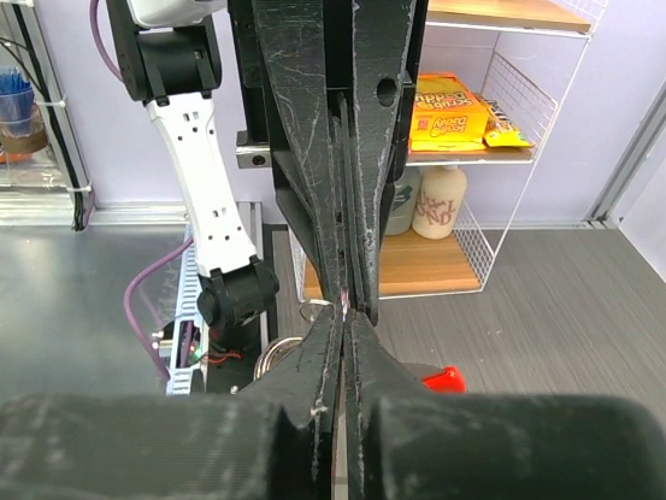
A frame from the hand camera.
Question: Which is the more distant of point (x=471, y=370) and point (x=597, y=92)? Reply in plain English.
Answer: That would be point (x=597, y=92).

Question: How far back from the lens is point (x=650, y=339)? No need to be exact. Reply in plain English.
Answer: It's about 73cm away.

Question: What distance separates point (x=18, y=242) from the camera? No need to be exact. Reply in plain English.
Answer: 75cm.

Question: So how far is point (x=650, y=339) from point (x=24, y=193)? No need to be exact. Reply in plain English.
Answer: Roughly 108cm in a straight line.

Question: Let me know the depth of point (x=228, y=281). No need to be exact. Reply in plain English.
Answer: Maybe 54cm.

Question: What is the Euclidean distance between point (x=18, y=242) and point (x=522, y=121)? No need to be exact. Reply in plain English.
Answer: Roughly 78cm.

Question: Point (x=24, y=193) or point (x=522, y=121): which one is farther away from the camera? Reply in plain English.
Answer: Point (x=24, y=193), it's more distant.

Question: I need the actual distance from point (x=597, y=92) to point (x=228, y=281), not the on-screen one. No need to be exact. Reply in plain English.
Answer: I get 71cm.

